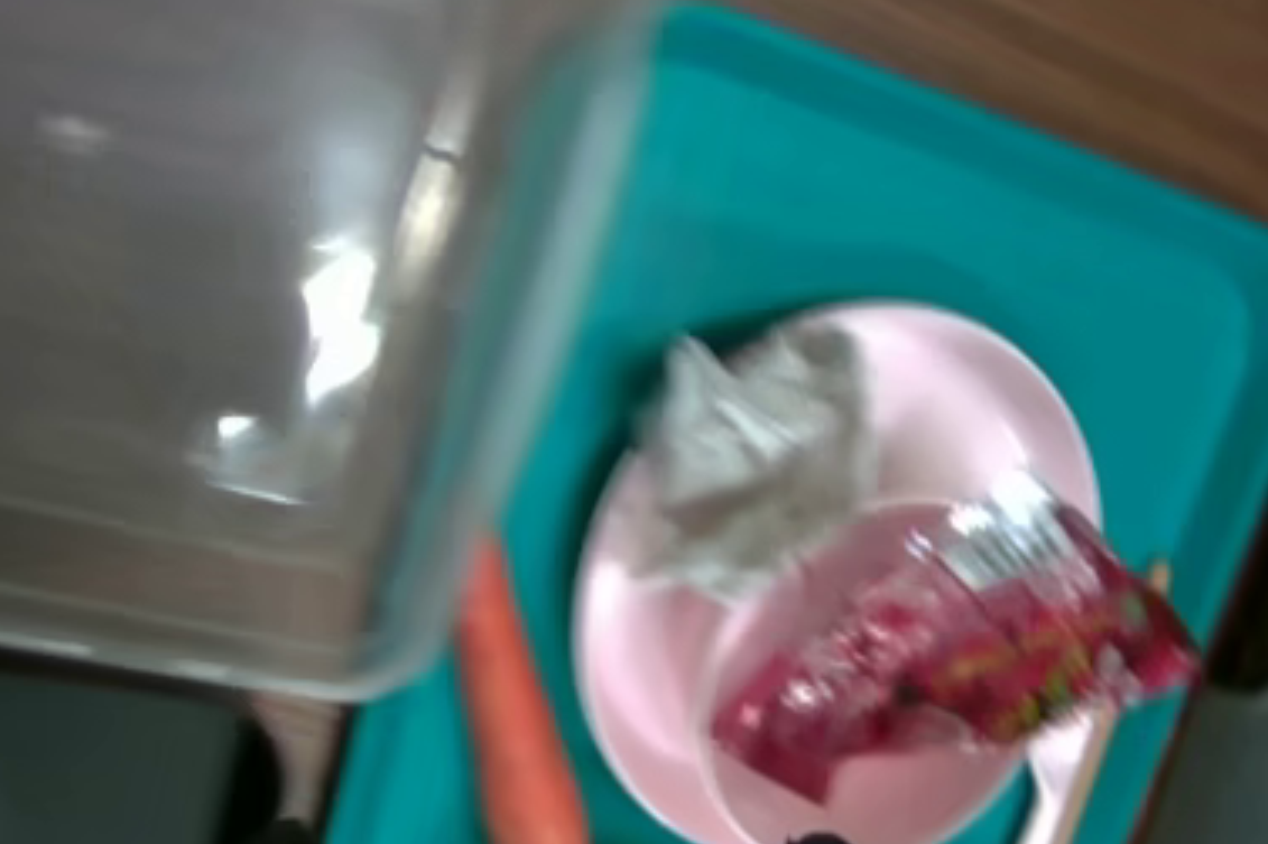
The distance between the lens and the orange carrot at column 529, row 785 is 323 millimetres.
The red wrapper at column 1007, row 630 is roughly 62 millimetres across.
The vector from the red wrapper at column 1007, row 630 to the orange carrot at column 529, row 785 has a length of 149 millimetres.
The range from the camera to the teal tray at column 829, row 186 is 332 millimetres.
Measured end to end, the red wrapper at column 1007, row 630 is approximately 123 millimetres.
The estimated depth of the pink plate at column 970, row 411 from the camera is 351 millimetres.
